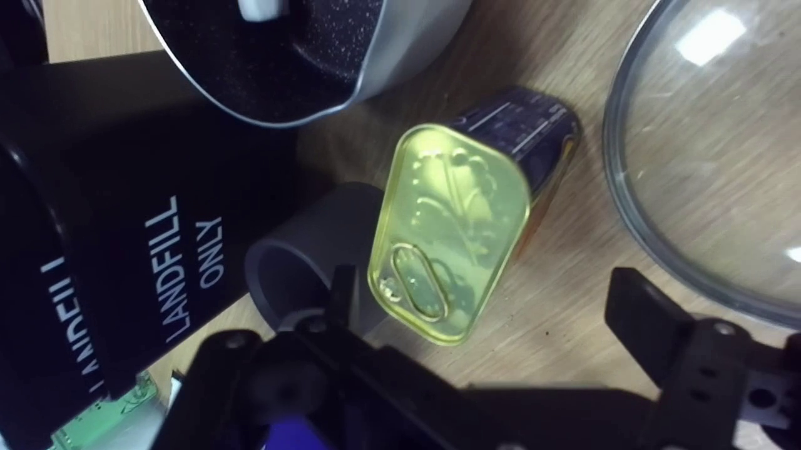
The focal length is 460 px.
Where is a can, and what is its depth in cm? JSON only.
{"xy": [479, 166], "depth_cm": 15.2}
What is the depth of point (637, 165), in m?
0.201
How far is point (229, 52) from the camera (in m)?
0.263
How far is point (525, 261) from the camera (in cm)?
25.3
